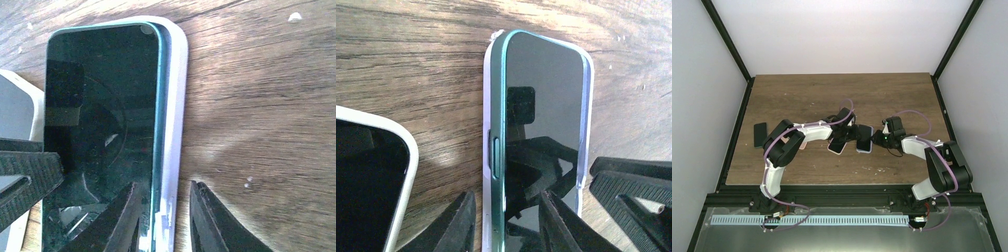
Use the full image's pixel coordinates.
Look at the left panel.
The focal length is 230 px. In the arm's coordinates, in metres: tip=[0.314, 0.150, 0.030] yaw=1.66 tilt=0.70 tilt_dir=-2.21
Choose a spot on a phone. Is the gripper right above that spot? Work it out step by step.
Phone: pixel (104, 90)
Where the gripper would land: (171, 192)
Offset right in the picture ≈ -0.037 m
Offset up in the picture ≈ 0.045 m
Picture right, in the arm's axes = (cos(yaw), sin(yaw)) = (cos(1.66), sin(1.66)) = (-0.089, 0.996)
Picture up, in the arm's axes = (-sin(yaw), cos(yaw)) = (-0.996, -0.089)
Move = offset right · picture right + offset up · picture up = -0.037 · (-0.089, 0.996) + 0.045 · (-0.996, -0.089) = (-0.042, -0.041) m
New position = tip + move = (0.314, 0.150) + (-0.042, -0.041) = (0.272, 0.109) m
Distance to move = √((-0.042)² + (-0.041)²) = 0.059 m
Lined up (within 0.02 m)? 0.059 ≥ 0.02, so no
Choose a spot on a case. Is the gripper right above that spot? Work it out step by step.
Case: pixel (177, 90)
Where the gripper would land: (171, 192)
Offset right in the picture ≈ 0.001 m
Offset up in the picture ≈ 0.044 m
Picture right, in the arm's axes = (cos(yaw), sin(yaw)) = (cos(1.66), sin(1.66)) = (-0.089, 0.996)
Picture up, in the arm's axes = (-sin(yaw), cos(yaw)) = (-0.996, -0.089)
Move = offset right · picture right + offset up · picture up = 0.001 · (-0.089, 0.996) + 0.044 · (-0.996, -0.089) = (-0.044, -0.003) m
New position = tip + move = (0.314, 0.150) + (-0.044, -0.003) = (0.270, 0.147) m
Distance to move = √((-0.044)² + (-0.003)²) = 0.044 m
Lined up (within 0.02 m)? 0.044 ≥ 0.02, so no
